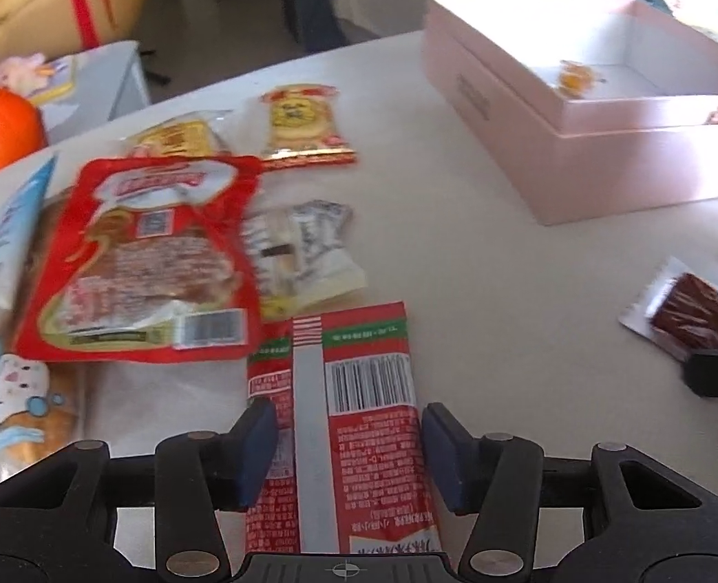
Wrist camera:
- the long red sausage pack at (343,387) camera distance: 161 millimetres
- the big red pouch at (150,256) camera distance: 193 millimetres
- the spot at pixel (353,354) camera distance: 171 millimetres
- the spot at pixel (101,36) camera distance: 1458 millimetres
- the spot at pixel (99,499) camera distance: 74 millimetres
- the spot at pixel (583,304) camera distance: 206 millimetres
